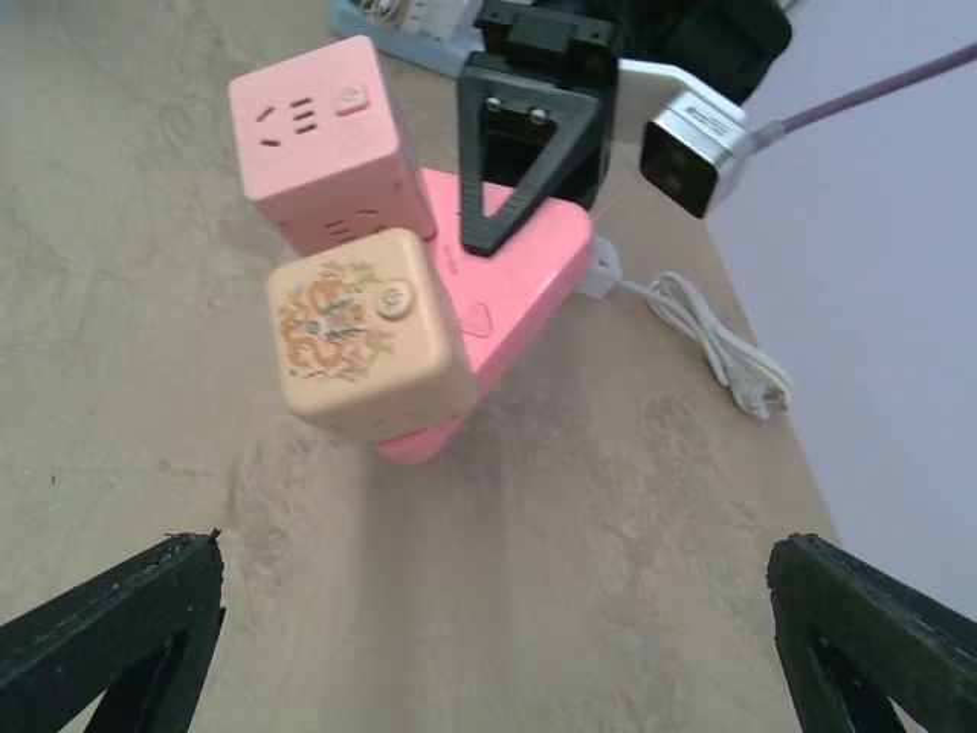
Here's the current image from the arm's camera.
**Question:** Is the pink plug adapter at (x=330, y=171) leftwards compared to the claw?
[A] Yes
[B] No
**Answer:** A

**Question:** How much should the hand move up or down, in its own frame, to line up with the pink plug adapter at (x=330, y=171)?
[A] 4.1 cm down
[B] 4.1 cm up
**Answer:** B

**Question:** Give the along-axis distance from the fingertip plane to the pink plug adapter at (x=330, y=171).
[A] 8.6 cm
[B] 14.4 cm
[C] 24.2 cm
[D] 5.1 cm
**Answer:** B

